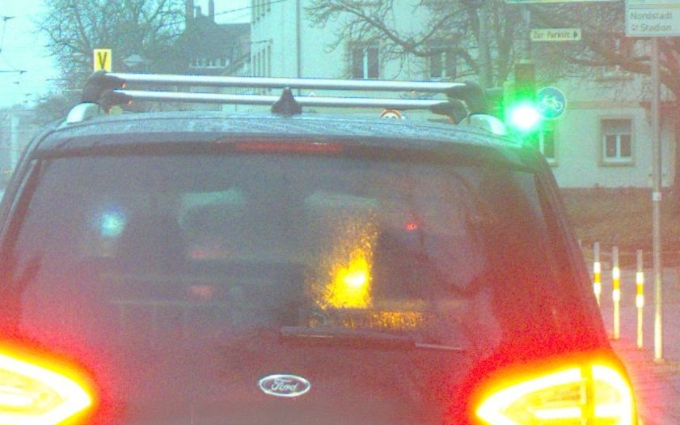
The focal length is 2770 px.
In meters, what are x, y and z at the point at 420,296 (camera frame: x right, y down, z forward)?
(0.18, 0.19, 6.17)

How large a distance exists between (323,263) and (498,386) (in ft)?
1.55

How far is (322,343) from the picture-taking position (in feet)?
20.2

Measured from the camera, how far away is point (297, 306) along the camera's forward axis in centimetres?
614

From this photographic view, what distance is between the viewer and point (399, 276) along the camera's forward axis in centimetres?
617

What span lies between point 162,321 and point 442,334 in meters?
0.63

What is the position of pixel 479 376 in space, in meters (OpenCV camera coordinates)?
(0.31, 0.36, 6.16)

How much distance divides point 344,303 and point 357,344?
0.31 feet

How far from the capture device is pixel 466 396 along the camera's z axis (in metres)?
6.21

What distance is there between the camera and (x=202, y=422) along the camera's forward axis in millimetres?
6159

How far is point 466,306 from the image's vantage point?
6.22m

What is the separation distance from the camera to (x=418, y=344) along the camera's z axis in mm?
6119

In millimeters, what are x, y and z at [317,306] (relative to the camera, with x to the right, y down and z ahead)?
(-50, 208, 6165)

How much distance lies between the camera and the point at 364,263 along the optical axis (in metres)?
6.17

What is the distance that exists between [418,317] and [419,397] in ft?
0.58

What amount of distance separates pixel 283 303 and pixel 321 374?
18 cm

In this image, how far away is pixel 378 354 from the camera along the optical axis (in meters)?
6.17

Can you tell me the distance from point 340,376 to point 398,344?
0.48 feet
